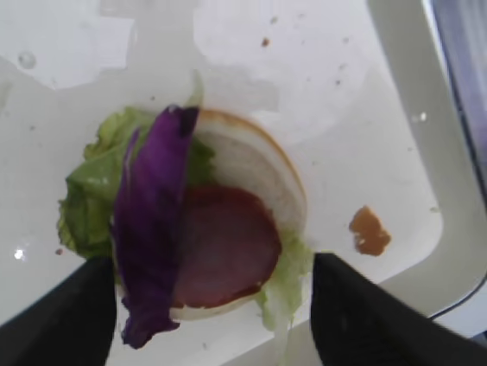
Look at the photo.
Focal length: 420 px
Is the pink patty at (224,247) wider than what fits between fingers that open to 1 inch? Return a boolean.

true

So if the purple cabbage at (151,221) were to go to where the pink patty at (224,247) is, what's that move in the camera's left/right, up/down and forward/back? In inches, please.

0.9 inches to the right / 0.4 inches down / 0.6 inches forward

